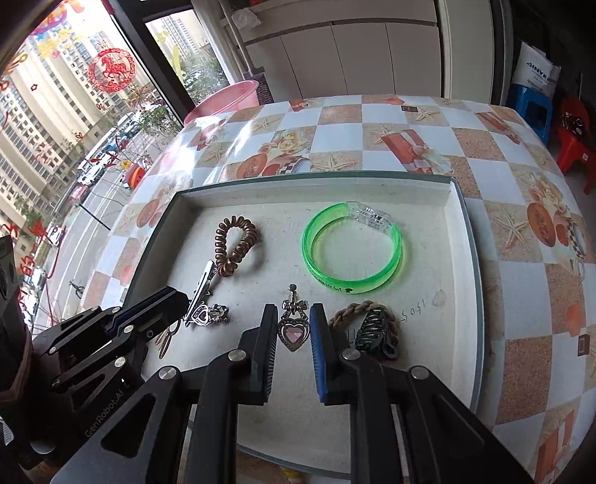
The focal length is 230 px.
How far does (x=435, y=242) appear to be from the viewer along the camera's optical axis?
15.7 cm

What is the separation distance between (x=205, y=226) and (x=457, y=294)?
0.820ft

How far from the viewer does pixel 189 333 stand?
0.182 metres

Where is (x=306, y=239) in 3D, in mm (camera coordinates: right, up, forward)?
(11, 11, 175)

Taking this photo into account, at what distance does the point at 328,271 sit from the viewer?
0.172m

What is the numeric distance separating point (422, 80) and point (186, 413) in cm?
151.0

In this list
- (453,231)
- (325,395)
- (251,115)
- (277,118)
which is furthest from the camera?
(251,115)

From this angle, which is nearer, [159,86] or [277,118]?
[277,118]

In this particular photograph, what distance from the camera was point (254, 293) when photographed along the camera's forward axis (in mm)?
182

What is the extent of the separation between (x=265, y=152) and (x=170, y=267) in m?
0.191

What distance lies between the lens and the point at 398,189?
0.562 feet

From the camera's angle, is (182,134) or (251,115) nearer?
(251,115)

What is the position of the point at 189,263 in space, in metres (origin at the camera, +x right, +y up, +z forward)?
(-0.107, -0.009, 0.223)

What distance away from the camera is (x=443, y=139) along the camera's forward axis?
8.26 inches

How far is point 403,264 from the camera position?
0.157 metres

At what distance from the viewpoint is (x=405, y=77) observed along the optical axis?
0.876 meters

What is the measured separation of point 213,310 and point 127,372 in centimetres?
10.3

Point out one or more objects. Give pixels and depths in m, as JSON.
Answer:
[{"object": "heart pendant", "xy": [294, 332], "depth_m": 0.121}, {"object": "tray", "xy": [468, 238], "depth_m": 0.122}]
